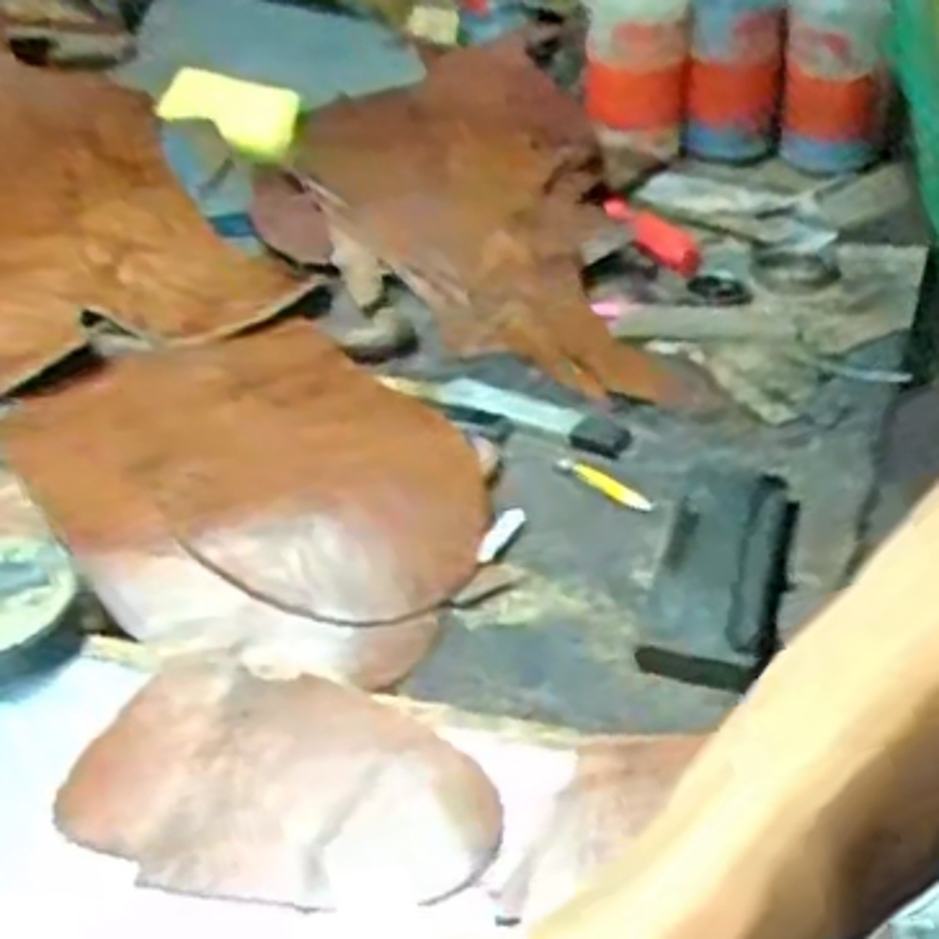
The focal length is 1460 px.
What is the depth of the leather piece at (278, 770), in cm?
53.7
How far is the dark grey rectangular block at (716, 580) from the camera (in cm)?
67.3
